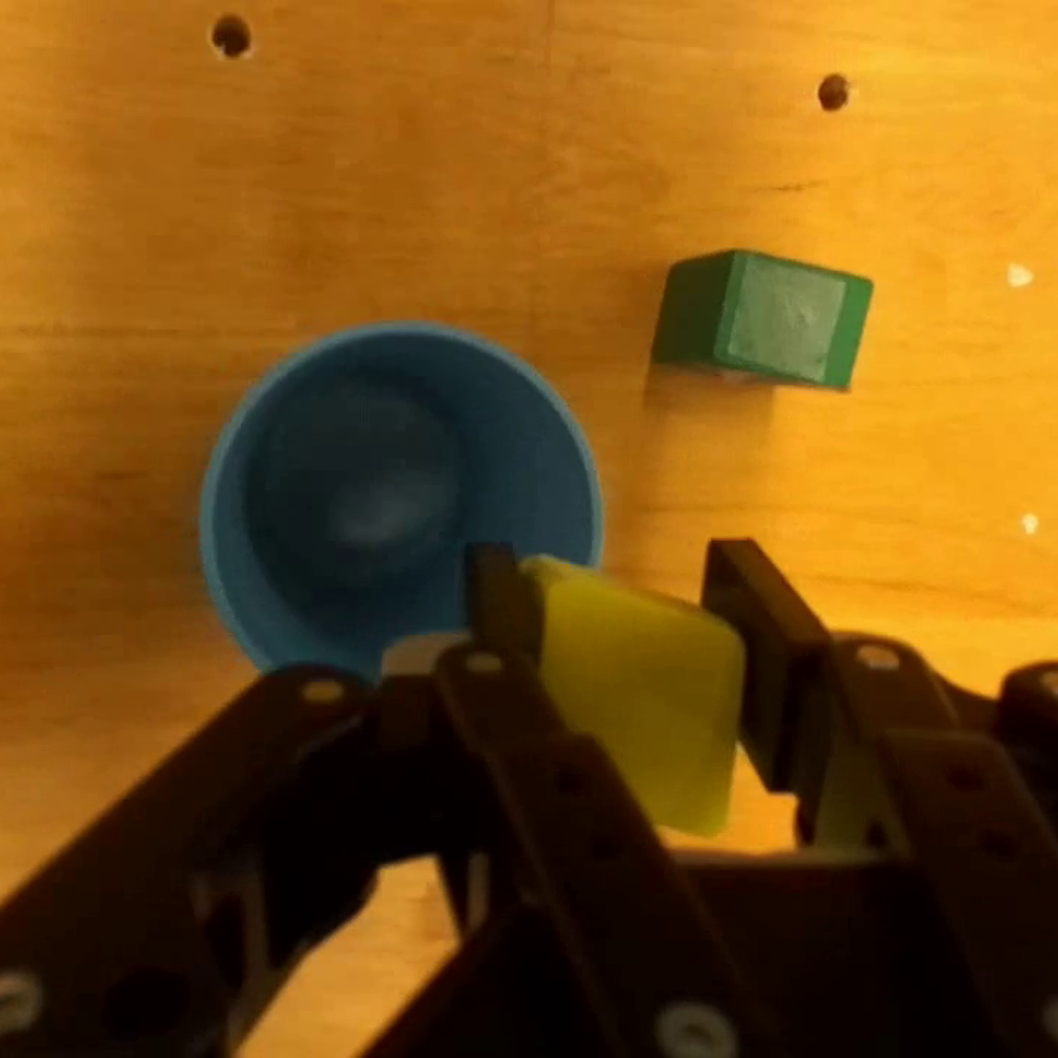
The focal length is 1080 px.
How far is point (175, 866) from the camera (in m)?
0.091
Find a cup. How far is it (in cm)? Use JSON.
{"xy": [400, 450], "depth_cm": 31.2}
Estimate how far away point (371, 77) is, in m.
0.302
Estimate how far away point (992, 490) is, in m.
0.348
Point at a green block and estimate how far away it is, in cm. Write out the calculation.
Location: (764, 313)
Opposite edges: (663, 300), (862, 332)
Apparent size = √((862 - 663)² + (332 - 300)²) = 202 px
Real size ≈ 5.7 cm
Depth = focal length · real size / apparent size = 1080 · 5.7 / 202 = 30.5 cm
